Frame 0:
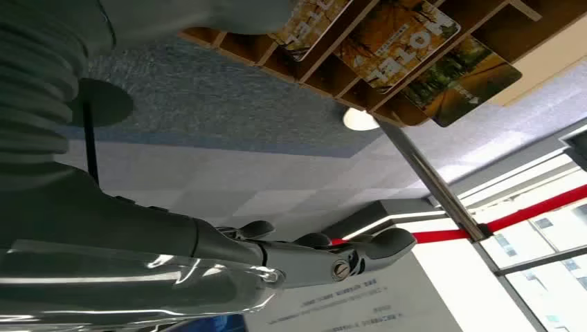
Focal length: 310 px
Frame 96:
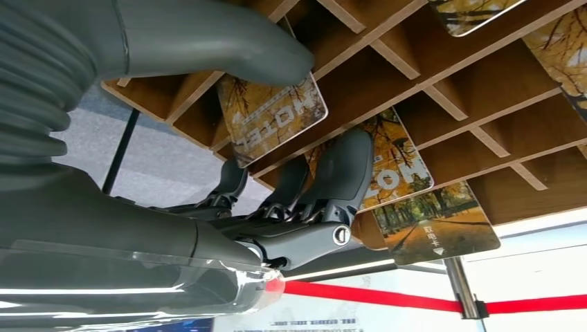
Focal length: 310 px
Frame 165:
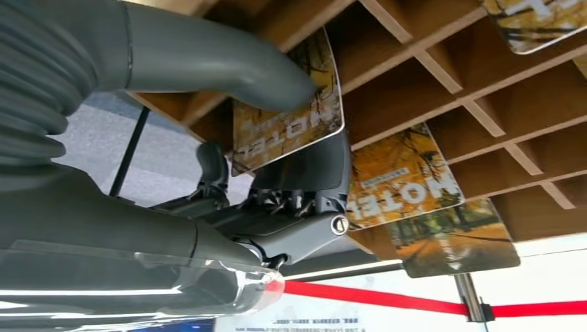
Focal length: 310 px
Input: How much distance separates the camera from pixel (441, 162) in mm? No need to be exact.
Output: 148 mm.
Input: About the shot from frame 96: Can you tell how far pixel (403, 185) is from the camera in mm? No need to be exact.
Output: 144 mm.
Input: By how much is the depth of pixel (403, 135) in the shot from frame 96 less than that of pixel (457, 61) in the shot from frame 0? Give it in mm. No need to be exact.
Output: 46 mm.
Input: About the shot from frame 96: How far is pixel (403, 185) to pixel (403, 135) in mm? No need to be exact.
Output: 26 mm.
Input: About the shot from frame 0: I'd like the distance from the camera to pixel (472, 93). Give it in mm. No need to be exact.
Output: 193 mm.
